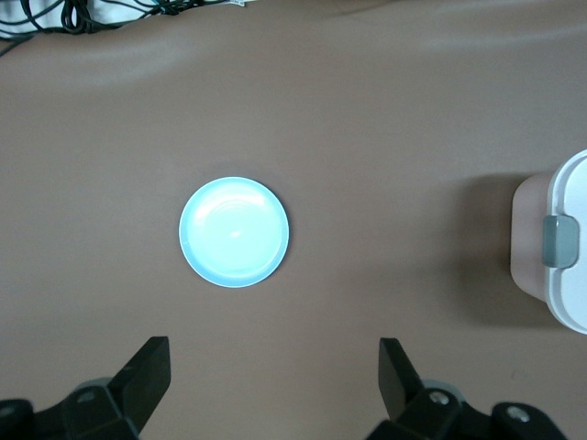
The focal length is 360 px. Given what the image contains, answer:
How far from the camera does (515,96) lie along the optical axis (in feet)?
1.90

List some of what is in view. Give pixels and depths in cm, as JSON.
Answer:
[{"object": "blue plate", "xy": [234, 231], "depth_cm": 60.5}]

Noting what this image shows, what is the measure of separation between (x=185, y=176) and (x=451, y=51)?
0.49 metres

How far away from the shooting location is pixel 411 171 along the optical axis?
59.2cm

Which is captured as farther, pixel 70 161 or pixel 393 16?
pixel 70 161

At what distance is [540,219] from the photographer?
483 mm

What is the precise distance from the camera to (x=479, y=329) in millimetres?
596

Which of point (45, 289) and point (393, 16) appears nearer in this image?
point (393, 16)

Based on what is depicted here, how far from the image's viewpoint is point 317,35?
1.942 ft

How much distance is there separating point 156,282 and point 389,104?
50.4 cm

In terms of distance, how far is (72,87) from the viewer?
2.027ft

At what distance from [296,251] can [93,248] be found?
36.2 centimetres

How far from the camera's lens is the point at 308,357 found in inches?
24.14

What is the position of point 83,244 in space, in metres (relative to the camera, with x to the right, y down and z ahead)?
(-0.378, 0.036, 0.627)

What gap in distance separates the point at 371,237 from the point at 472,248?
0.559ft

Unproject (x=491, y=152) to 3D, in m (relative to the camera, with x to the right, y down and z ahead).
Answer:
(0.322, -0.118, 0.584)

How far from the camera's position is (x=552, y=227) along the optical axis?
440mm

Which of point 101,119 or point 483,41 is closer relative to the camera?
point 483,41
